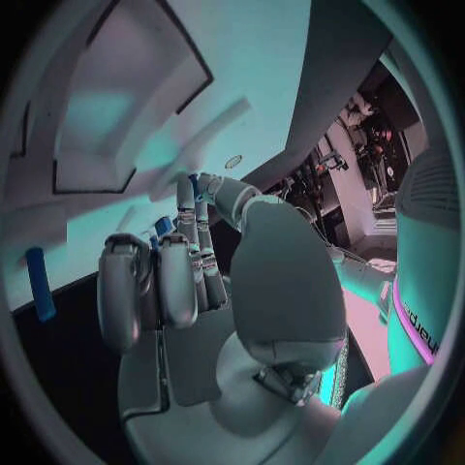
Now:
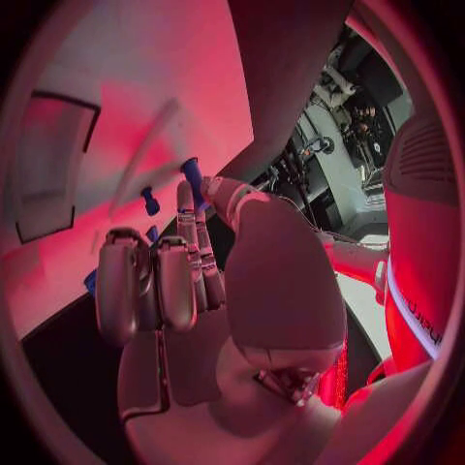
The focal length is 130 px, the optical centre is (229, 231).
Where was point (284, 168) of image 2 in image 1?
[300, 180]
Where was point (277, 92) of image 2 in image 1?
[314, 111]
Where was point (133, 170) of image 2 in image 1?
[189, 153]
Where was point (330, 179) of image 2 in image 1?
[341, 198]
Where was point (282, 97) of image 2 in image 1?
[316, 115]
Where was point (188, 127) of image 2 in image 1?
[245, 126]
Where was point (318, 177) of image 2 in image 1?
[330, 194]
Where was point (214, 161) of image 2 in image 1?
[249, 163]
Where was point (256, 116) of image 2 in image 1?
[292, 129]
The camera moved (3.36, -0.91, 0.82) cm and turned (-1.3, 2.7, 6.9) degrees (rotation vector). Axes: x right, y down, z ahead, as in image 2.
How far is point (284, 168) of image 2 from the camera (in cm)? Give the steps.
In image 1: (300, 180)
Lens distortion: too large to triangulate
Depth ~ 58.0 cm
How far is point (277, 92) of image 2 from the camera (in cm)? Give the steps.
In image 1: (314, 111)
Lens distortion: too large to triangulate
Depth ~ 11.9 cm
